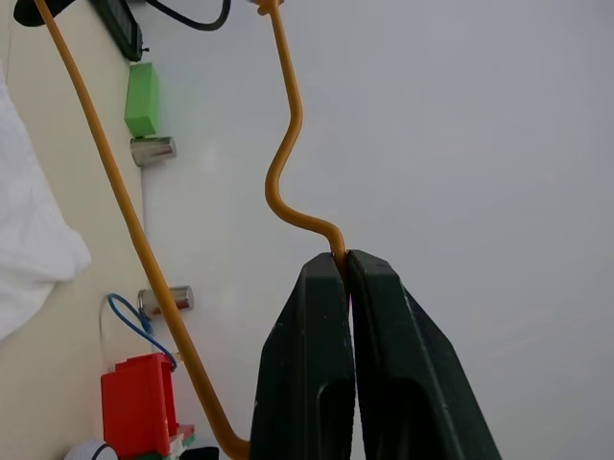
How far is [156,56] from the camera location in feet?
2.70

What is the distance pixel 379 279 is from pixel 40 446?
1.294 ft

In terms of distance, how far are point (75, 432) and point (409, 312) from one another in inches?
17.43

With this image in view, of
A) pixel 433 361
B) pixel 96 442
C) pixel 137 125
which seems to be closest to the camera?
pixel 433 361

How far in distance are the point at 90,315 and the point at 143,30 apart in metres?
0.69

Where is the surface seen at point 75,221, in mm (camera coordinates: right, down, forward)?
(-267, -11, 440)

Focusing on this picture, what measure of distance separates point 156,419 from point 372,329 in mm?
462

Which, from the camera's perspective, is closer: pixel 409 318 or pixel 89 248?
pixel 409 318

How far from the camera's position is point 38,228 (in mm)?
355

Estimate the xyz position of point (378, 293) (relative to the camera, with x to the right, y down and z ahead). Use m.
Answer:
(0.015, 0.012, 0.073)

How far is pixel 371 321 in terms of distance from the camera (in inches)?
2.65

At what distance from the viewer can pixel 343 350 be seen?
0.06 meters

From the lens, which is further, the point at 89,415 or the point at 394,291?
the point at 89,415

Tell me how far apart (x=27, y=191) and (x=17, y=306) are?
11.2 cm

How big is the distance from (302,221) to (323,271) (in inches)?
1.09

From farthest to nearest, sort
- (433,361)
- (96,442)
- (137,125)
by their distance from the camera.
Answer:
1. (137,125)
2. (96,442)
3. (433,361)

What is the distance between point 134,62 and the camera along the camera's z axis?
2.643 feet

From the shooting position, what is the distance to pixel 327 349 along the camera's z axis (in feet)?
0.20

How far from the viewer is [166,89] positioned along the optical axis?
2.622 ft

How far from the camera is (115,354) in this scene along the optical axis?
0.49 metres

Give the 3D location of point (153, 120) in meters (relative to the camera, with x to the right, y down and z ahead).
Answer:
(-0.291, -0.216, 0.730)

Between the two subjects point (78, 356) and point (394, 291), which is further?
point (78, 356)

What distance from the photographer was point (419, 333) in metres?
0.07
